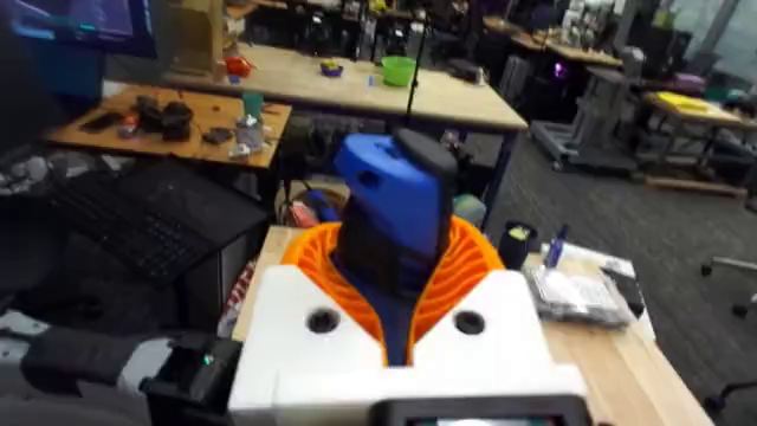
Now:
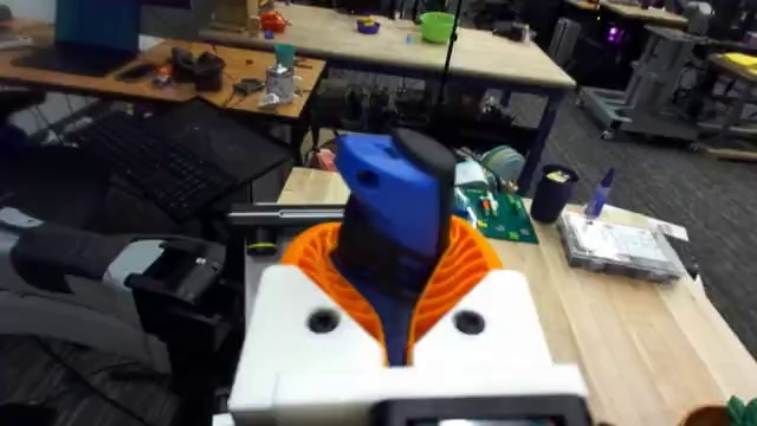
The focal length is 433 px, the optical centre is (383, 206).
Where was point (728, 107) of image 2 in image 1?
[662, 139]
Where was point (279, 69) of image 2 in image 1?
[249, 120]
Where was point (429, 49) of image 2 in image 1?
[391, 91]
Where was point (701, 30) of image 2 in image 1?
[636, 72]
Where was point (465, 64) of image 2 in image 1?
[424, 106]
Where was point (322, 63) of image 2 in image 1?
[288, 108]
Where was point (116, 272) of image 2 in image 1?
[129, 377]
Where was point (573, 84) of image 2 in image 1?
[525, 126]
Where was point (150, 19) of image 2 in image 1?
[113, 64]
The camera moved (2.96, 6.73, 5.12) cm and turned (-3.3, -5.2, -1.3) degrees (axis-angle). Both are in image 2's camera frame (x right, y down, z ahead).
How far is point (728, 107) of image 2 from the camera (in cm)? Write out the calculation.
Match in image 1: (662, 139)
Lens distortion: small
With the camera's turn undone = (662, 139) rotated by (3.3, 5.2, 1.3) degrees = (727, 115)
Shift in y = 115 - 107 = 8 px, too small to triangulate
Depth by eye ≈ 401.9 cm
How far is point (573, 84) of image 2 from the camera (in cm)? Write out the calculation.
Match in image 1: (525, 126)
Lens distortion: small
With the camera's turn undone = (525, 126) rotated by (3.3, 5.2, 1.3) degrees = (574, 100)
Shift in y = 100 - 84 = 16 px
Pixels from centre = 100 - 206 = -106 px
Depth = (focal length * move down - pixels from centre * move ahead) / shift = (433 * 6.73 - (-106) * 5.12) / 16 = (2914.09 - (-542.72)) / 16 = 3456.81 / 16 = 216.1 cm
